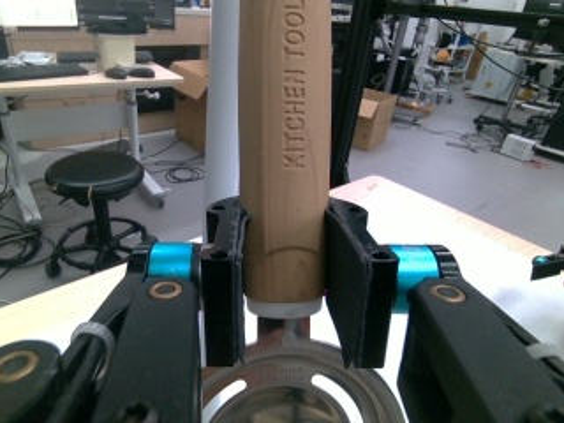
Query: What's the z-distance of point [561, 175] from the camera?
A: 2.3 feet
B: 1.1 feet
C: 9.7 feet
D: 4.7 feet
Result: C
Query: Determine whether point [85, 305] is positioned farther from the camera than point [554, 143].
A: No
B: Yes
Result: A
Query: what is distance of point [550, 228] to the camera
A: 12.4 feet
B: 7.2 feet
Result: B
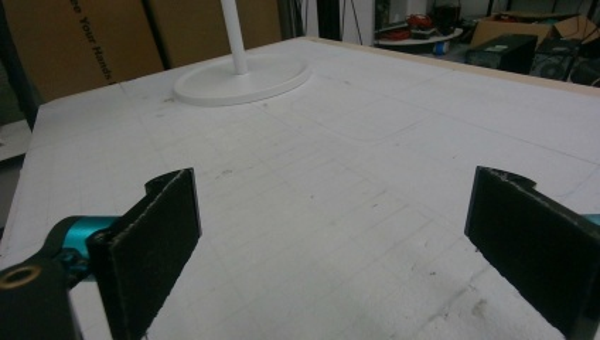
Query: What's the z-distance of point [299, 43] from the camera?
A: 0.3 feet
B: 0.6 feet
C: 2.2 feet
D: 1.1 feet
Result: C
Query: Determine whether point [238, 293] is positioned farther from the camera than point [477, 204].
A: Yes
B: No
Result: A
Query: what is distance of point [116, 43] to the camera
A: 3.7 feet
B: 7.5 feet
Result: A
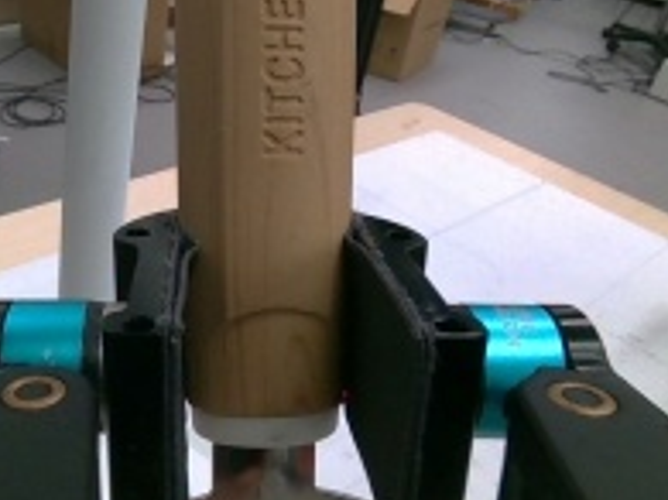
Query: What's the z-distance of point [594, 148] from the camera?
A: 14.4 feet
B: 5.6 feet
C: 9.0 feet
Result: C
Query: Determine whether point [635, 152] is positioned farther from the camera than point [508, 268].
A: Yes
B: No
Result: A
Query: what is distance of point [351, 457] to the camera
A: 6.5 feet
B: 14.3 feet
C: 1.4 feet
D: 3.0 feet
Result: C
